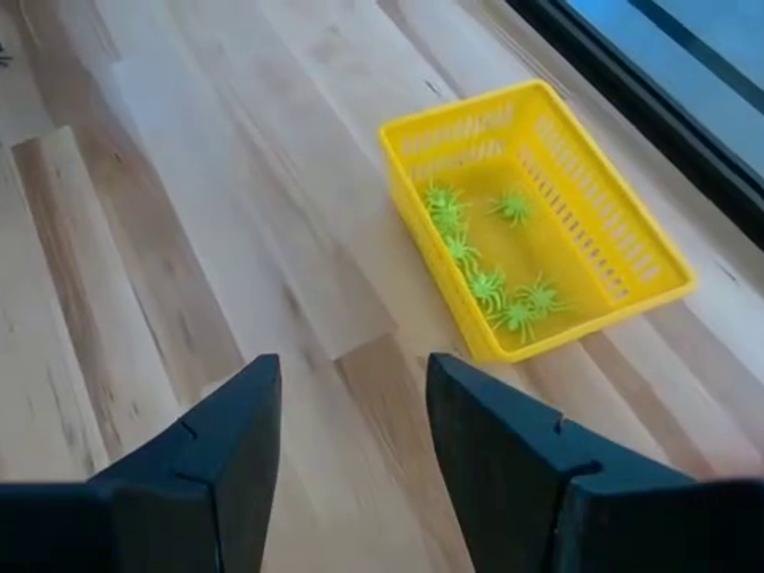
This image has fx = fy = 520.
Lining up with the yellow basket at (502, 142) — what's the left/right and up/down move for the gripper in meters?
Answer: right 0.112; up 0.026
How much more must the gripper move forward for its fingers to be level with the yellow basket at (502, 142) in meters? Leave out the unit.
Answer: 0.256
